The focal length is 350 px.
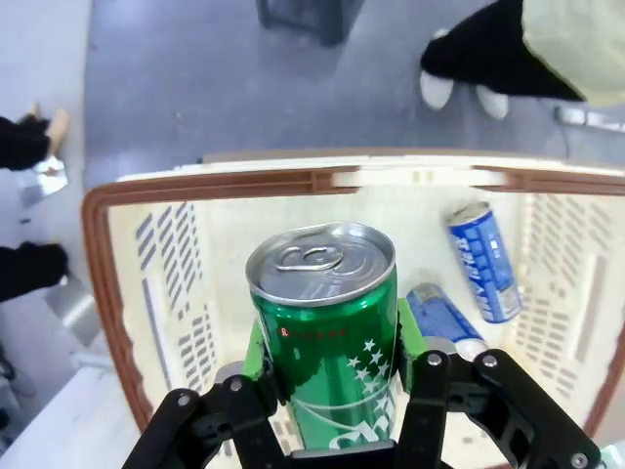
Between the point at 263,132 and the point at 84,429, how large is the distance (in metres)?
1.388

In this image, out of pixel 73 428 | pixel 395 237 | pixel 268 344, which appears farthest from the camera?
pixel 73 428

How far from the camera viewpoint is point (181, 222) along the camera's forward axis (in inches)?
12.04

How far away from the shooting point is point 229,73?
1.191m

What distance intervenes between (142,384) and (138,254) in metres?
0.090

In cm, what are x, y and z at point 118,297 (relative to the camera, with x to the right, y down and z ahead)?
(-11.9, 3.5, 19.3)

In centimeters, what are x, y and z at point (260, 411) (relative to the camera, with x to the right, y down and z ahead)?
(-1.5, 4.9, 9.3)

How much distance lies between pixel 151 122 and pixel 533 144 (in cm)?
152.9

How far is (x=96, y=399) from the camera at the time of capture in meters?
1.309

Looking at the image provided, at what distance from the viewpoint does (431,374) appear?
0.322ft

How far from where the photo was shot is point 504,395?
0.086 metres

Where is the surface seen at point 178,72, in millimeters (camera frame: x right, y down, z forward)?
(-521, -644, 1194)

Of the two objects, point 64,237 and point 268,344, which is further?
point 64,237

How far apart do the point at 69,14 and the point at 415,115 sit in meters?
1.622

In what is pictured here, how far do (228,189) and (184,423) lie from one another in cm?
11.5

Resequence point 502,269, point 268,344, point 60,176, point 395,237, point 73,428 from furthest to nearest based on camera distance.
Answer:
point 60,176 > point 73,428 > point 395,237 > point 502,269 > point 268,344

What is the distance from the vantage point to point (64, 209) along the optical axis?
1.334m

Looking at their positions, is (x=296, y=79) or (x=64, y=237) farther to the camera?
(x=64, y=237)

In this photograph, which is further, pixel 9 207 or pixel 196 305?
pixel 9 207

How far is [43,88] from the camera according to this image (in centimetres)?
120.6

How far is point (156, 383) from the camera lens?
23.0 centimetres

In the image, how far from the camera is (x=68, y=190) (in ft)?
4.308

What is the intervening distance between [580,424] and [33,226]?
1.996 metres
